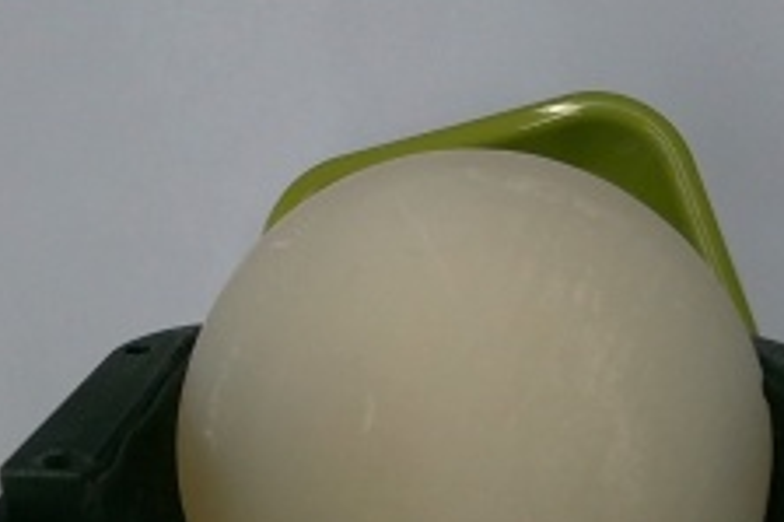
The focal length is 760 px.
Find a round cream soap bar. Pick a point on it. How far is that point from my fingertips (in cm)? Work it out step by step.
Where the fingertips would meet: at (440, 362), depth: about 11.2 cm
Round cream soap bar: at (477, 443), depth: about 6.8 cm
Ahead = object depth - fingertip depth = 6.8 - 11.2 = -4.4 cm
Right of the fingertips: about 0.0 cm
Down from the fingertips: about 0.5 cm
Straight-line distance = sqrt(ahead^2 + right^2 + down^2) = sqrt((-4.4)^2 + 0.0^2 + 0.5^2) = 4.4 cm
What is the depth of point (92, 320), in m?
0.195
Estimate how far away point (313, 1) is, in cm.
20.9
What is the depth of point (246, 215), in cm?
19.8
